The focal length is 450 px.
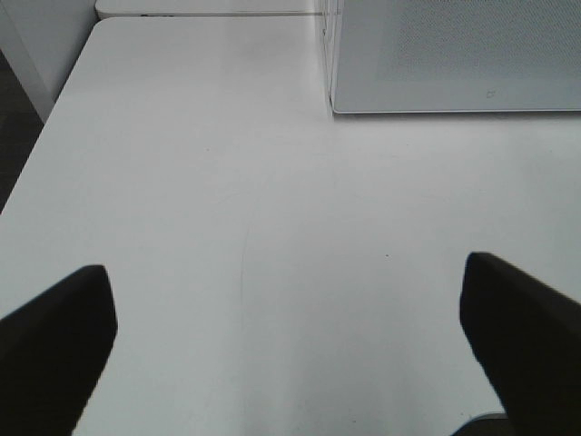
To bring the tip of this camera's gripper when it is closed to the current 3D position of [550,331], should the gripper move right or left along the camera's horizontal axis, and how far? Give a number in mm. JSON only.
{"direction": "right", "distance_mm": 50}

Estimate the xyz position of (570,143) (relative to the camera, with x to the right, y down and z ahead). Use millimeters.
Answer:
(323, -63, 519)

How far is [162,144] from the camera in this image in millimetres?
522

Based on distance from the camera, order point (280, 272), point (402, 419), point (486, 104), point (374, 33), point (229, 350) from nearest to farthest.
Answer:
1. point (402, 419)
2. point (229, 350)
3. point (280, 272)
4. point (374, 33)
5. point (486, 104)

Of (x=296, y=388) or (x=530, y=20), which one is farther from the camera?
(x=530, y=20)

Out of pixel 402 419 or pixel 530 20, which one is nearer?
pixel 402 419

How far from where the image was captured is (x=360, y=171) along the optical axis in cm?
49.5

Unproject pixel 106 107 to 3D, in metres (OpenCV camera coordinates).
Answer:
(-0.228, -0.113, 0.565)

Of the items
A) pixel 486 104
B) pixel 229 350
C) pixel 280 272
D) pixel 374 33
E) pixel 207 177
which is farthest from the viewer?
pixel 486 104

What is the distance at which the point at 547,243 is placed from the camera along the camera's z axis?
1.424 ft

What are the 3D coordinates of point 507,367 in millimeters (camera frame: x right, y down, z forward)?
(50, 38, 103)

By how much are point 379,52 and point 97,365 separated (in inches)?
16.87

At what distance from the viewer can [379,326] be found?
381 millimetres

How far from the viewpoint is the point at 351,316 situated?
15.24 inches

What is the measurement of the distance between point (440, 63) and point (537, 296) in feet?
1.434

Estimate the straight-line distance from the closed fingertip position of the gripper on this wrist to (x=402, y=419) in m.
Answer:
0.267

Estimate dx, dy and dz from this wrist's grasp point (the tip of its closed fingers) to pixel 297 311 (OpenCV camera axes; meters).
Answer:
(0.008, 0.067, 0.270)

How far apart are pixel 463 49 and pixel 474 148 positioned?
0.112 metres

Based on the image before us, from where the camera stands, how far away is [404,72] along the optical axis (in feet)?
1.608

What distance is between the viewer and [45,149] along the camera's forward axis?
51.8 cm

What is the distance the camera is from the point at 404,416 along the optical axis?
0.337 meters

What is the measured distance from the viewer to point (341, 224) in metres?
0.449

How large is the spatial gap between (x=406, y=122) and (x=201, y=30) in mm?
343

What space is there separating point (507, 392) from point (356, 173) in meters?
0.397

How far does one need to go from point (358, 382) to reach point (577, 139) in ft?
1.282

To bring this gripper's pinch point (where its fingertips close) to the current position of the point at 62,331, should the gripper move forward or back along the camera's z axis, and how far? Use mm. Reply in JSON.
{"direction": "back", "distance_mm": 25}
